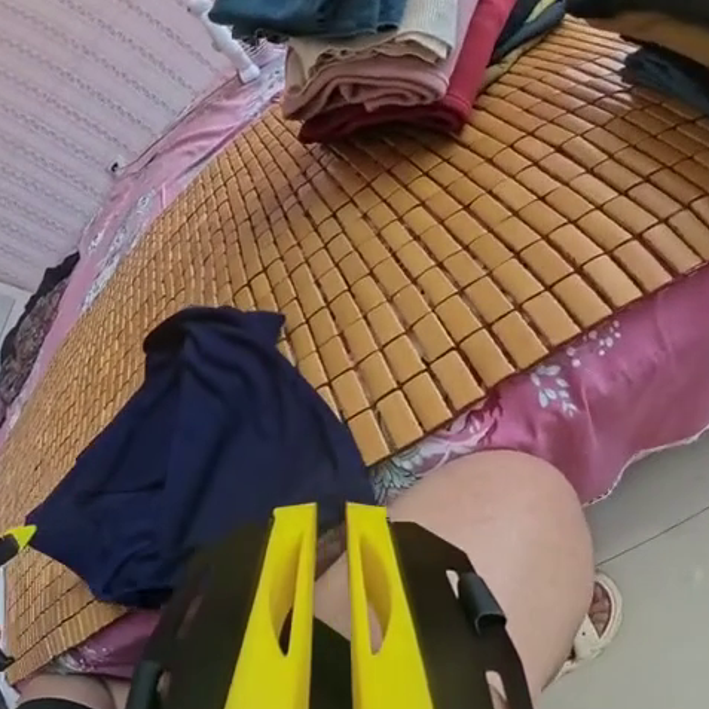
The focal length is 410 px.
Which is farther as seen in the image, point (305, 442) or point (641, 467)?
point (641, 467)

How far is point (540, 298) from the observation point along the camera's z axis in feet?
0.822

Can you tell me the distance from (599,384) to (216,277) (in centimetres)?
43.1

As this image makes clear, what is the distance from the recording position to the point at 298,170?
1.754ft

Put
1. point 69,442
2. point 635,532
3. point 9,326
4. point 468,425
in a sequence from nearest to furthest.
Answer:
point 468,425
point 635,532
point 69,442
point 9,326

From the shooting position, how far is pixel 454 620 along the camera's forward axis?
0.223 ft

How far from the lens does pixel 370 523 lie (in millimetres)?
100

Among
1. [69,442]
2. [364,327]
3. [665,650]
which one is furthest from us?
[69,442]

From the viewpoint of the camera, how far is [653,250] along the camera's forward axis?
223 millimetres

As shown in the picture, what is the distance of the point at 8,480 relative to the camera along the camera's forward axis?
840 millimetres

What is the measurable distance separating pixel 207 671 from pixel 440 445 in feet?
0.711

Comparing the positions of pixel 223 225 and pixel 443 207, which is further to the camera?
pixel 223 225

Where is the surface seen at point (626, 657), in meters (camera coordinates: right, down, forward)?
(0.408, 0.387, 0.410)

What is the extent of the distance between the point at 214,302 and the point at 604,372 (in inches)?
15.68

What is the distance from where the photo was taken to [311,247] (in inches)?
16.30

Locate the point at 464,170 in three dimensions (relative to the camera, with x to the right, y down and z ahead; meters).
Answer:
(0.092, -0.163, 0.352)

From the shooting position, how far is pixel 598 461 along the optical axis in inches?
10.70

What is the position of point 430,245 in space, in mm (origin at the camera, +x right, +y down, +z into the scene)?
(57, -85, 325)

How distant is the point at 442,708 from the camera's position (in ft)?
0.161

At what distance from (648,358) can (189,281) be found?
1.741 feet

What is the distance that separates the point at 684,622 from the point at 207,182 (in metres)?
1.051

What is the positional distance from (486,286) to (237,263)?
313 millimetres

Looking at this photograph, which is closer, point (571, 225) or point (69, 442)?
point (571, 225)
